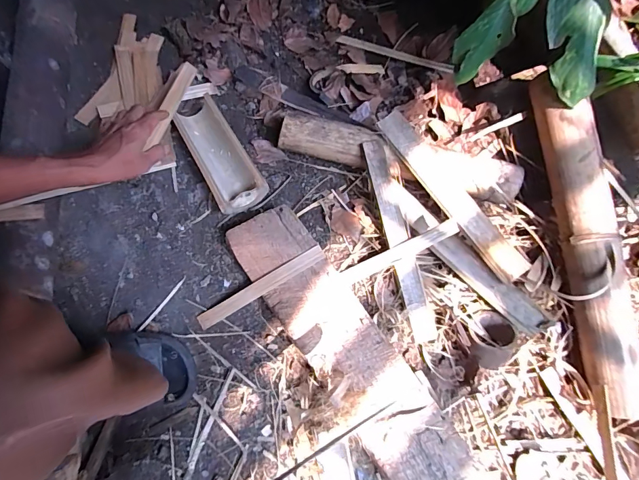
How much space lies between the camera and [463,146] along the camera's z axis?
0.79m

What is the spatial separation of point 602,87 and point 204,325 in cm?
75.1

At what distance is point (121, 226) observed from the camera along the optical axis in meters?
0.65

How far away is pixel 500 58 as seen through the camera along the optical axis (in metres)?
0.86

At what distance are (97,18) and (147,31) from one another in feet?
0.31

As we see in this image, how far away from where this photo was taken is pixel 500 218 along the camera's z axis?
746mm

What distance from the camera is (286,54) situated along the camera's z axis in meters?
0.86

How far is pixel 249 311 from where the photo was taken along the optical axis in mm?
629

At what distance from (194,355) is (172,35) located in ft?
2.14

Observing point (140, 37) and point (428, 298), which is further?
point (140, 37)

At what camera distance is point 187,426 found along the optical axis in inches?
22.69

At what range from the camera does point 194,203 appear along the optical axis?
686 mm

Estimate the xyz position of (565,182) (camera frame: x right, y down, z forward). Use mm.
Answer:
(399, -93, 661)

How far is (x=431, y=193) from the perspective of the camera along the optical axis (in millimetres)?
682

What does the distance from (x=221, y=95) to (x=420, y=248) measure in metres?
0.50

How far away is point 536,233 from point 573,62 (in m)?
0.28

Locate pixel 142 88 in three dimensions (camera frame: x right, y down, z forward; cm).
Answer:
(-34.4, -29.2, 73.2)

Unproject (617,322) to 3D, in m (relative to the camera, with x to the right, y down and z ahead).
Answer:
(0.448, 0.126, 0.613)

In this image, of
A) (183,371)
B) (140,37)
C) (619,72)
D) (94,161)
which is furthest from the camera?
(140,37)

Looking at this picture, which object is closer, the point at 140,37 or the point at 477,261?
the point at 477,261

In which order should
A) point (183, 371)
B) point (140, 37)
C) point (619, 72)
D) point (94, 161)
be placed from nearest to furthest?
point (94, 161) < point (183, 371) < point (619, 72) < point (140, 37)

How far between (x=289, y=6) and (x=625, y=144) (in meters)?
0.73
